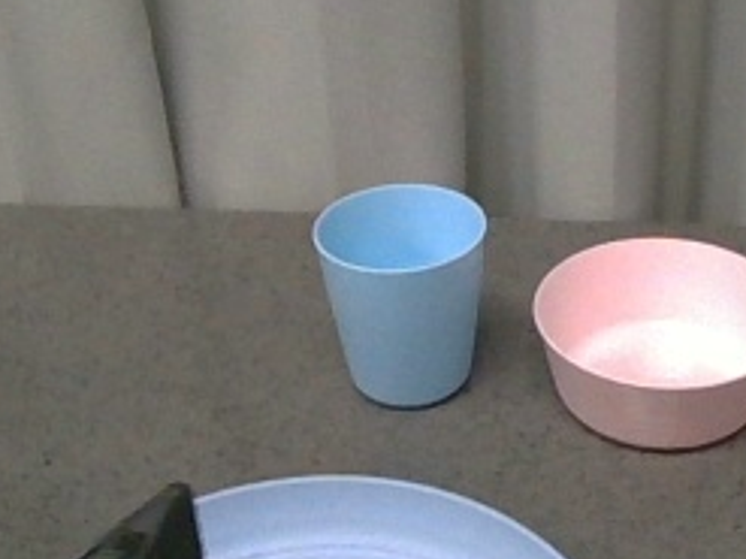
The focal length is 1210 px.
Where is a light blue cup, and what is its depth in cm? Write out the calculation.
Pixel: (400, 246)
Edges: (400, 185), (400, 406)
Apparent span = 406 - 185 = 221 px
True span: about 10.7 cm
Depth = focal length * true span / apparent span = 1210 * 10.7 / 221 = 58.6 cm
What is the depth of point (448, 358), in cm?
54.9
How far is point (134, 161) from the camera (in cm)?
71.5
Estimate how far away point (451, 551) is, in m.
0.457
